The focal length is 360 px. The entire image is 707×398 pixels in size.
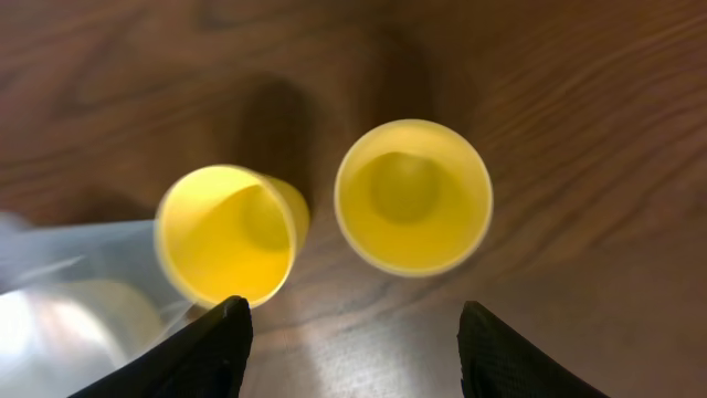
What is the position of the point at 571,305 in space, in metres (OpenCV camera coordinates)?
(0.157, 0.077, 0.253)

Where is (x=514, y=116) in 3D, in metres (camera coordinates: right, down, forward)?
(0.113, -0.056, 0.247)

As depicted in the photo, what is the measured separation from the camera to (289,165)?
266 millimetres

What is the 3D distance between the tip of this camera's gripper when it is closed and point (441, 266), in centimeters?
9.7

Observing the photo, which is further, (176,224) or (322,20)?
(322,20)

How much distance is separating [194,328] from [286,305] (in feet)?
0.671

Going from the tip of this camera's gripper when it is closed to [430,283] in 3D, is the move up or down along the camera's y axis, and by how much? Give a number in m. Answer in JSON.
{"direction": "down", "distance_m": 0.028}

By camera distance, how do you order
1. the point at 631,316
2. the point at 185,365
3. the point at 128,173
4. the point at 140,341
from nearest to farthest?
the point at 185,365 < the point at 140,341 < the point at 631,316 < the point at 128,173

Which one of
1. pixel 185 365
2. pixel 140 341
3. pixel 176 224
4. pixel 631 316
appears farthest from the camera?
pixel 631 316

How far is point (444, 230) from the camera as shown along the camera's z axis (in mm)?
232

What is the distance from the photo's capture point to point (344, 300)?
27.1 cm

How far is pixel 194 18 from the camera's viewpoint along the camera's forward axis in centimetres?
26.6

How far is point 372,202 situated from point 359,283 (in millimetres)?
62

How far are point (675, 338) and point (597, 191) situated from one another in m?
0.116

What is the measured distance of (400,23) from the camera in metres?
0.251

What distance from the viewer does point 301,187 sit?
0.267m

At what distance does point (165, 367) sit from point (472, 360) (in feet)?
0.227

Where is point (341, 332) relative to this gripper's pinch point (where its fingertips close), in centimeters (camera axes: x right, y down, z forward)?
(-0.6, 6.8, 17.8)

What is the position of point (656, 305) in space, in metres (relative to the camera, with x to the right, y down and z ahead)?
(0.213, 0.075, 0.246)

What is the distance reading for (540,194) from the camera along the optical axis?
0.249 metres

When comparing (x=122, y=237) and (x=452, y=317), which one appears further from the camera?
(x=122, y=237)

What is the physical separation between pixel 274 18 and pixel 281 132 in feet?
0.270

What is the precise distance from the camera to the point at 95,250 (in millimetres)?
287

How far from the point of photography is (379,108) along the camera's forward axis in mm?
257

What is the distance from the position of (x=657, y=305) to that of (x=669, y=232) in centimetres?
5.1

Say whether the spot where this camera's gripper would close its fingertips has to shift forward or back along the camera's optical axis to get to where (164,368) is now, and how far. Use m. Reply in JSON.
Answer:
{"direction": "back", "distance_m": 0.030}

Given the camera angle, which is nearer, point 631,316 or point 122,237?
point 631,316
